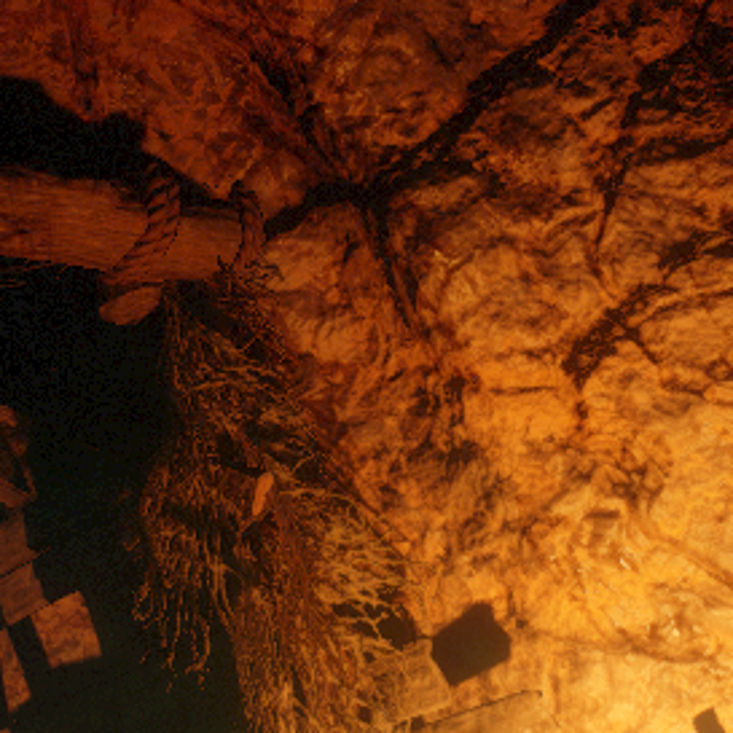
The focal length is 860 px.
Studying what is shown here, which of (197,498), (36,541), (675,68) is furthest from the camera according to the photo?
(36,541)

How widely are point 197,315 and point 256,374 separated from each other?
339 millimetres

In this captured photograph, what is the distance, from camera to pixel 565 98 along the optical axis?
9.99 ft

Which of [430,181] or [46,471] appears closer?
[430,181]

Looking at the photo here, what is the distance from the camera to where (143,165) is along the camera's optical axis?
10.2 ft

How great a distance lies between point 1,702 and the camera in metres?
5.02

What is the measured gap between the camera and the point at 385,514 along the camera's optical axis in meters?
3.59

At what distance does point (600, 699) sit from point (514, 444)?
99cm

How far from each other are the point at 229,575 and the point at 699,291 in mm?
2598

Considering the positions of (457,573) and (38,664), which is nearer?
(457,573)

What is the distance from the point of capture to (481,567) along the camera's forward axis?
3.45 metres

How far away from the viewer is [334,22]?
2.84 meters

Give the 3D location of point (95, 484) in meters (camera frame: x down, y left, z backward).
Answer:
(0.56, 1.33, -4.37)

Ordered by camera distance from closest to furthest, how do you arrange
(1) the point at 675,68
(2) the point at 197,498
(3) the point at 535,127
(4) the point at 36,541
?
(1) the point at 675,68, (3) the point at 535,127, (2) the point at 197,498, (4) the point at 36,541

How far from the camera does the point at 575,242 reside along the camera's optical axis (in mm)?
3093

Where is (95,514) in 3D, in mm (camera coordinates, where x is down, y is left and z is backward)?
(706, 1332, -4404)

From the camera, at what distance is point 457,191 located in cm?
307

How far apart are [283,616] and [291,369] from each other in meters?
1.05

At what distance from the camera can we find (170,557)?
3.27m

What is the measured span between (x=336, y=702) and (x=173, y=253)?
172 centimetres

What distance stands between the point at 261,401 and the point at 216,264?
58cm

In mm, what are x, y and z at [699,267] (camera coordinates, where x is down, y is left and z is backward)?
(-352, -1156, -2908)

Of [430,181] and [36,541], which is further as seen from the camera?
[36,541]
